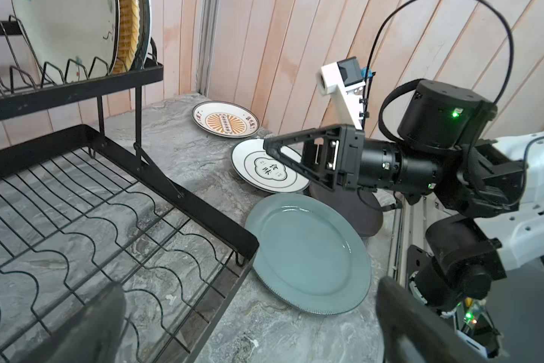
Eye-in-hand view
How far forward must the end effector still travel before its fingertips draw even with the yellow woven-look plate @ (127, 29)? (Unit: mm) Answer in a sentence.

Counting only the direction the gripper points, the yellow woven-look plate @ (127, 29) is ahead of the jaw tips by 250 mm.

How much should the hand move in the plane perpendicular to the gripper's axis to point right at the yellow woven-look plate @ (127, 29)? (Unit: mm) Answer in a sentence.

The end effector points straight at the yellow woven-look plate @ (127, 29) after shifting 133 mm to the left and 71 mm up.

